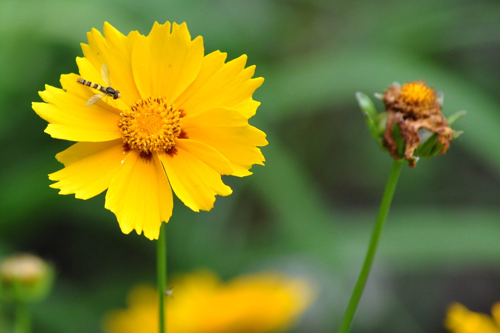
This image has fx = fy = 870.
<question>Could you tell me the width of the yellow petal at pixel (76,114)?</question>
<answer>0.5 inches</answer>
<question>how long the green sepal at pixel (370,116) is?</question>
<answer>0.5 inches</answer>
<question>The yellow petal at pixel (76,114): how long?</question>
<answer>0.8 inches</answer>
<question>Is the width of the yellow flower at pixel (153,124) above 5 inches?
1: Yes
2: No</question>
<answer>2</answer>
